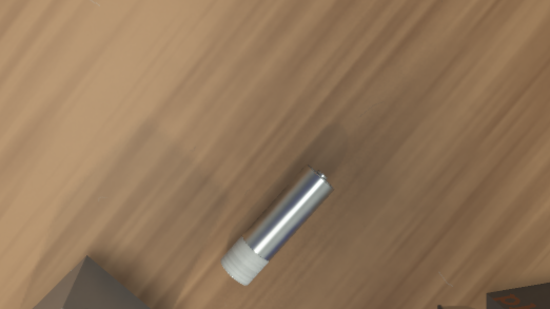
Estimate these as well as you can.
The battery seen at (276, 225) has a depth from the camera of 7.9 inches.
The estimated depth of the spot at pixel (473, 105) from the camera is 8.6 inches.
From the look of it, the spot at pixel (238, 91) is 7.9 inches from the camera.
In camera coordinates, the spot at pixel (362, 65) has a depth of 8.1 inches.
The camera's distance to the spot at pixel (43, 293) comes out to 8.2 inches.
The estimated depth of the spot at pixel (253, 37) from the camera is 7.8 inches.
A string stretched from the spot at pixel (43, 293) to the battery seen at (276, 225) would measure 3.7 inches.
